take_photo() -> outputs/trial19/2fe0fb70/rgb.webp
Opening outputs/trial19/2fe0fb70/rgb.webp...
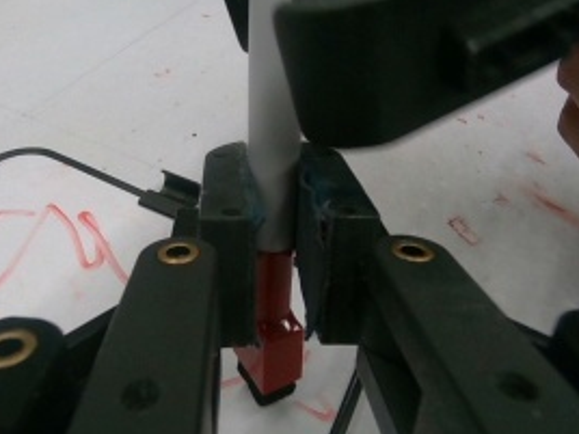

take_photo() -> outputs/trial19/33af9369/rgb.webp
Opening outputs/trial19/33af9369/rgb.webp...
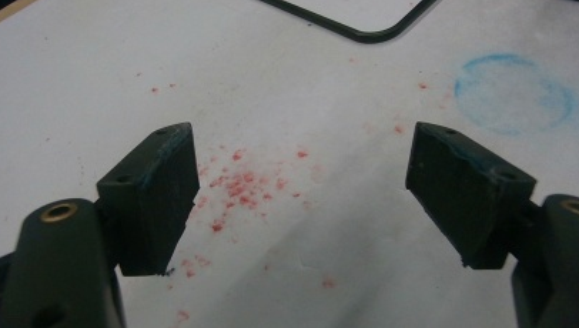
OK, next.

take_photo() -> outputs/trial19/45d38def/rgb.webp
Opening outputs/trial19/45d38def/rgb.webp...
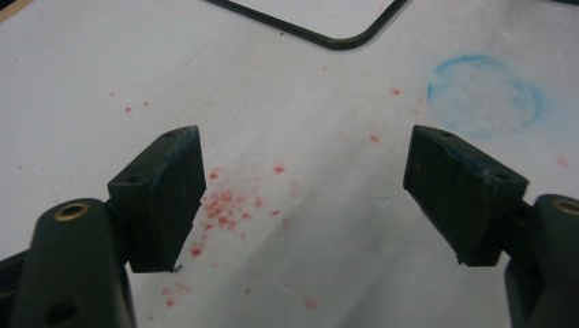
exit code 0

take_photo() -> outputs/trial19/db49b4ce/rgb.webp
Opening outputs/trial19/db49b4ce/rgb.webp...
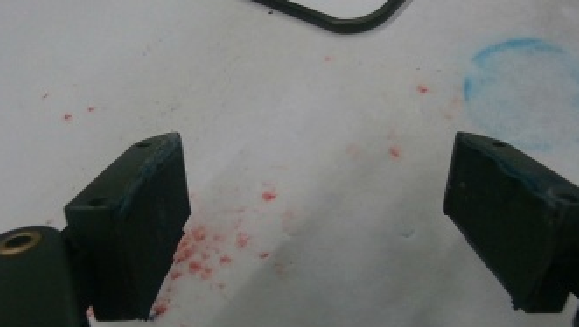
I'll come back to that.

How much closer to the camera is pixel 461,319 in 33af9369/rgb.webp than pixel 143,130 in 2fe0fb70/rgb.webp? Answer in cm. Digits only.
10.7
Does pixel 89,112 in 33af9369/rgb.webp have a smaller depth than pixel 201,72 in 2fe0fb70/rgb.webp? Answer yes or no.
yes
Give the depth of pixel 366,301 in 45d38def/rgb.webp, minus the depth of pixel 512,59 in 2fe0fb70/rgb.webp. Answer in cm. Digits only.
3.8
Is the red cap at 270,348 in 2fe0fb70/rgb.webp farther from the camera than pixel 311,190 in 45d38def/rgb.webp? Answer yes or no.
no
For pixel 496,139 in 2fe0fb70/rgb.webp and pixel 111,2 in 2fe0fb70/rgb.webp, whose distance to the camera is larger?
pixel 111,2 in 2fe0fb70/rgb.webp
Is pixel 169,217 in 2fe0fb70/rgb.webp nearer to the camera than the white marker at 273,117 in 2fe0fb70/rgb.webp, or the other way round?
white marker at 273,117 in 2fe0fb70/rgb.webp
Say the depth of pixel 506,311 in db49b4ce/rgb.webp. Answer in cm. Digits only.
9.7
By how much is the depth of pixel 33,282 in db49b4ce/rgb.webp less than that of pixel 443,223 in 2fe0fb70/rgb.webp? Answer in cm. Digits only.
12.6
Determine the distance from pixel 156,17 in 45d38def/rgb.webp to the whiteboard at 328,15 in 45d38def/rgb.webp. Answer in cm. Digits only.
13.8
